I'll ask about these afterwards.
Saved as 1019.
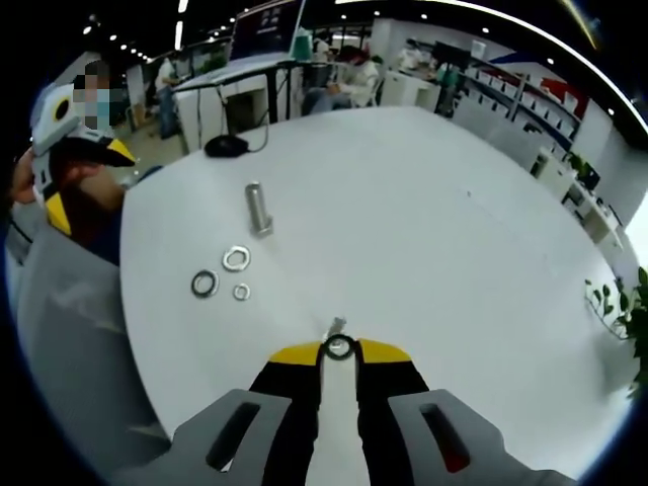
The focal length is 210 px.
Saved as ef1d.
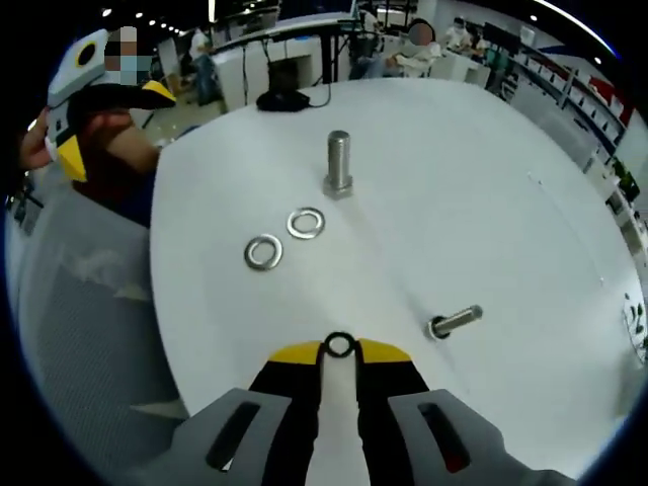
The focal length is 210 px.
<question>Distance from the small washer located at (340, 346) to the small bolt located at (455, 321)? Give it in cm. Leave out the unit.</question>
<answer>8.3</answer>
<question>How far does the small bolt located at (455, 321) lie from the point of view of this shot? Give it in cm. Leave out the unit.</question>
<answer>11.2</answer>
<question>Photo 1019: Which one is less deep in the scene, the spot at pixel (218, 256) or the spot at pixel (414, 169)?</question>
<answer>spot at pixel (218, 256)</answer>
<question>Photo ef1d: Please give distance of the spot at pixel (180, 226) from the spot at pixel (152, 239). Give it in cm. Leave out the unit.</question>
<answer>5.0</answer>
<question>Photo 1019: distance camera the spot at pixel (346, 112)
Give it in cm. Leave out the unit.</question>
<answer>61.1</answer>
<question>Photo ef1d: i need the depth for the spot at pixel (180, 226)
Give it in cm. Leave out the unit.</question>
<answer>20.7</answer>
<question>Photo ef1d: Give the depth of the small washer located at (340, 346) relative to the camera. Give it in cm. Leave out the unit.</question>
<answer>14.6</answer>
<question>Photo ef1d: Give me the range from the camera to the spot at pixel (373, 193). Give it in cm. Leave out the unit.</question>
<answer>22.0</answer>
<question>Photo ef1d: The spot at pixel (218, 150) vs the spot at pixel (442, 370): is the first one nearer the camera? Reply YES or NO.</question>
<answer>NO</answer>
